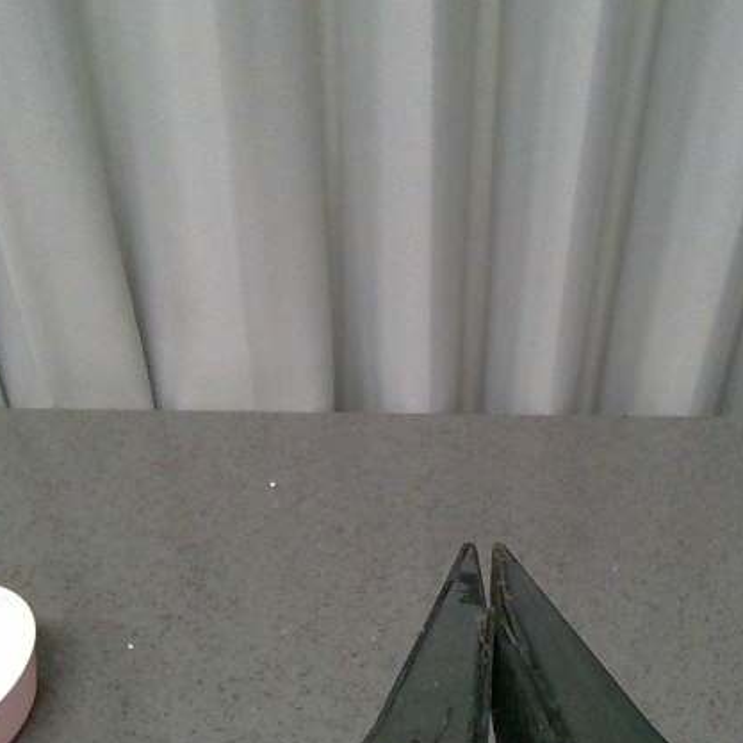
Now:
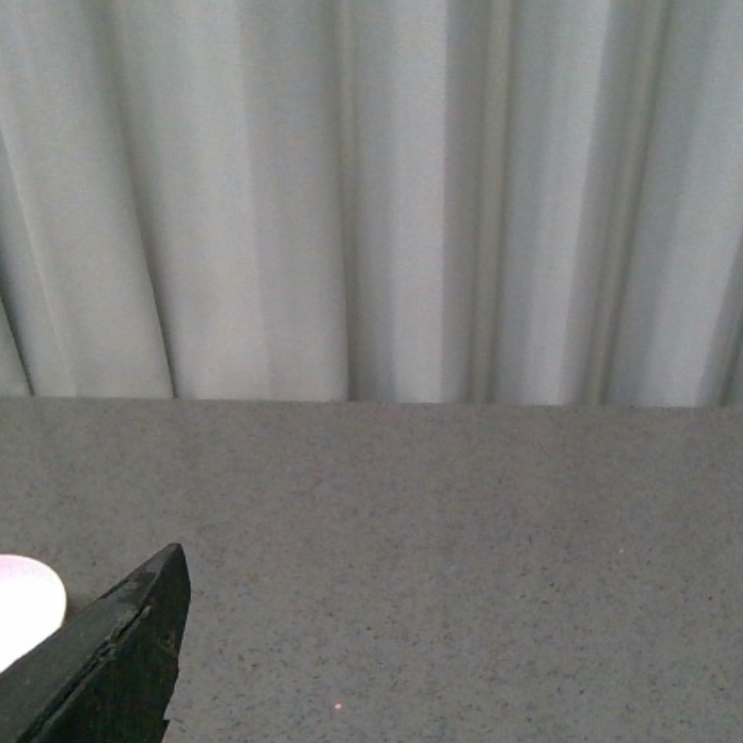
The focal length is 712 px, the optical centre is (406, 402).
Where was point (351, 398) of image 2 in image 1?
[337, 408]
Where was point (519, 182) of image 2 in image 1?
[509, 186]
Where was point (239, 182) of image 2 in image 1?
[219, 187]
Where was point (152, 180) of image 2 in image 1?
[128, 185]
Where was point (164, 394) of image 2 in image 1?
[144, 405]
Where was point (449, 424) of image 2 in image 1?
[438, 435]
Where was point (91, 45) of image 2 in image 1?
[62, 45]
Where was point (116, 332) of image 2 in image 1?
[93, 342]
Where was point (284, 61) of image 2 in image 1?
[264, 62]
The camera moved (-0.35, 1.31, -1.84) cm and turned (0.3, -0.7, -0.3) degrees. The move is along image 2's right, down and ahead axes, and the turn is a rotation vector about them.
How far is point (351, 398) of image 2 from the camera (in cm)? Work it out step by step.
In image 1: (337, 408)
Lens distortion: small
Without the rotation = (337, 408) rotated by (-0.3, 0.7, 0.3) degrees = (346, 411)
Shift in y = 411 - 398 = 13 px
Pixels from centre = 411 - 402 = 9 px
Depth = (focal length * move down - pixels from centre * move ahead) / shift = (712 * 1.31 - 9 * (-1.84)) / 13 = (932.72 - (-16.56)) / 13 = 949.28 / 13 = 73.0 cm
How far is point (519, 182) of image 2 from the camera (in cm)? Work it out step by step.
In image 1: (509, 186)
Lens distortion: small
Without the rotation = (509, 186) rotated by (-0.3, 0.7, 0.3) degrees = (519, 190)
Shift in y = 190 - 182 = 8 px, too small to triangulate
Depth by eye ~ 62.9 cm
